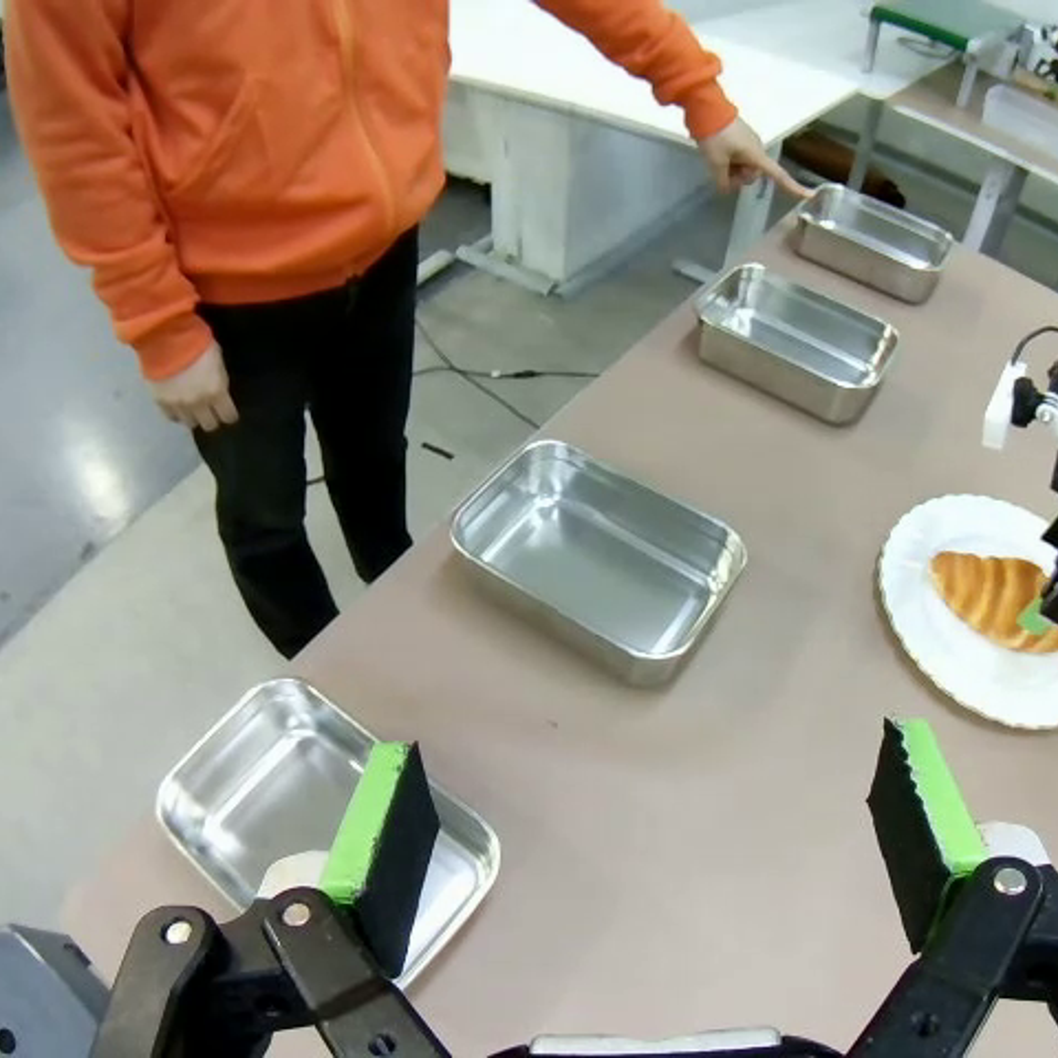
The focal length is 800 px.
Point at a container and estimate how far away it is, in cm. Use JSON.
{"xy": [805, 329], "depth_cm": 78.0}
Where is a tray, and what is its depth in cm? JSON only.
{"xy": [609, 563], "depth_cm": 58.2}
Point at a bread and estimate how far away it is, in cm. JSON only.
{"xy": [986, 594], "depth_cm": 56.2}
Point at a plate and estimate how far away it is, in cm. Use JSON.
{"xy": [1037, 693], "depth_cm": 52.9}
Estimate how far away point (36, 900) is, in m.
1.119
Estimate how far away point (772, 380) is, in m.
0.711
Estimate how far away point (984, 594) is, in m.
0.563
